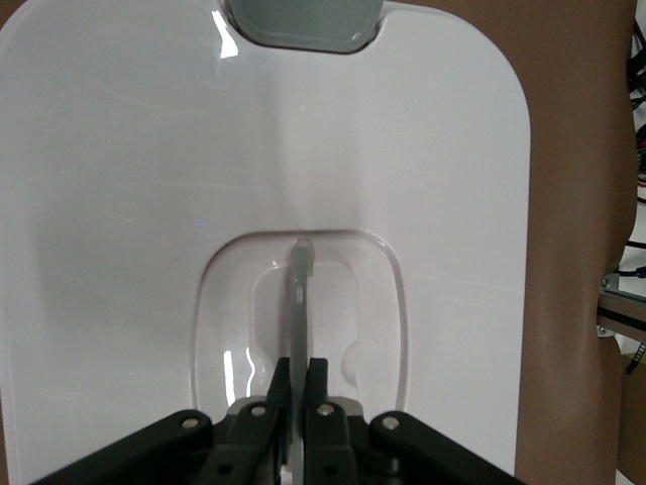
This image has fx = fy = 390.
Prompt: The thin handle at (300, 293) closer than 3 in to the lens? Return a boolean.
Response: False

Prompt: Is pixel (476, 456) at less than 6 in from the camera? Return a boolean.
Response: True

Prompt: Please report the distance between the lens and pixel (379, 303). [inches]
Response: 6.9 in.

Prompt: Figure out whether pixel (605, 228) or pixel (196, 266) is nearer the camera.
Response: Pixel (196, 266).

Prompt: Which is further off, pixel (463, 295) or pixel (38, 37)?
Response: Pixel (463, 295).

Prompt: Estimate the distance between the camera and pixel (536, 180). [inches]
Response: 17.6 in.

